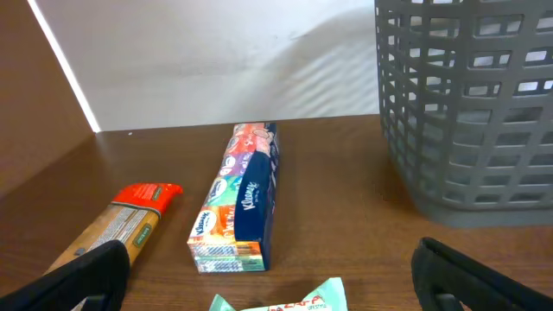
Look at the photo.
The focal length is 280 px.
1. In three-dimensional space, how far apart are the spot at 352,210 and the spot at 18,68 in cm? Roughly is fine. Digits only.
64
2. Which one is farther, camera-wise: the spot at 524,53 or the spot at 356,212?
spot at 356,212
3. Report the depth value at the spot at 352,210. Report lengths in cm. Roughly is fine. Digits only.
35
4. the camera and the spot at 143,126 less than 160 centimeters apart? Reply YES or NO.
YES.
